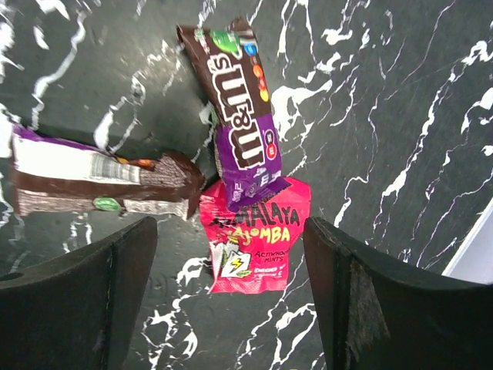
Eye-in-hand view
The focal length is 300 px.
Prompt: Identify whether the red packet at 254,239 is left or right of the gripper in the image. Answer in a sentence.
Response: In this image, the red packet at 254,239 sits on the gripper's right.

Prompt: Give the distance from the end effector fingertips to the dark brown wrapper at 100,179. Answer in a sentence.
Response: Measured from the fingertips, the dark brown wrapper at 100,179 is 0.091 m away.

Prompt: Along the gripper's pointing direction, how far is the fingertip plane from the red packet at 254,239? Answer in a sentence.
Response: To be level with the red packet at 254,239, the gripper must still advance 0.035 m.

